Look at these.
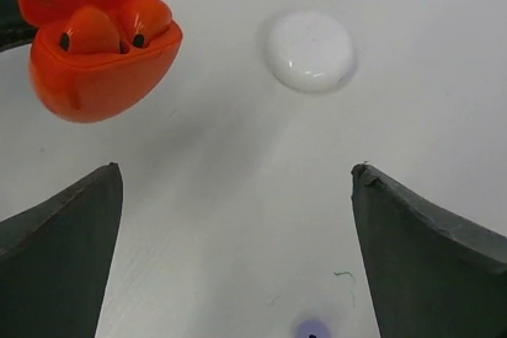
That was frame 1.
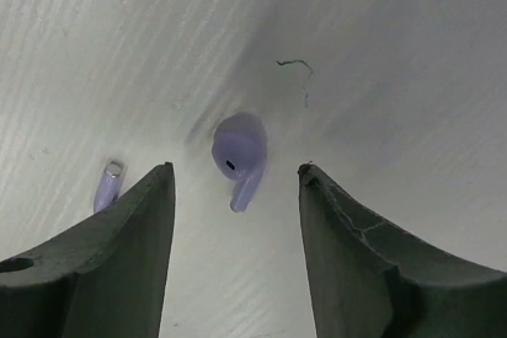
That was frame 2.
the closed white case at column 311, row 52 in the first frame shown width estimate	0.050 metres
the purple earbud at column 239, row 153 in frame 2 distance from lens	0.147 metres
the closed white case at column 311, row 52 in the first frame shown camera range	0.261 metres
